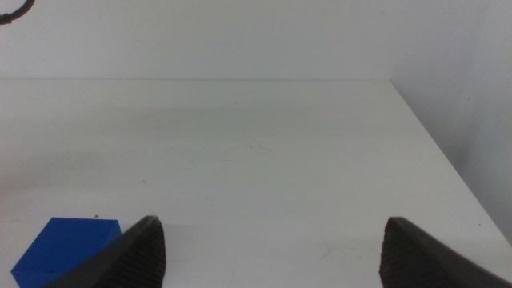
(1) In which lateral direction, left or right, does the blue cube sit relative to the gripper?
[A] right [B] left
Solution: [B]
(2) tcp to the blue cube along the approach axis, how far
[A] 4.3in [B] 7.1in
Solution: [A]
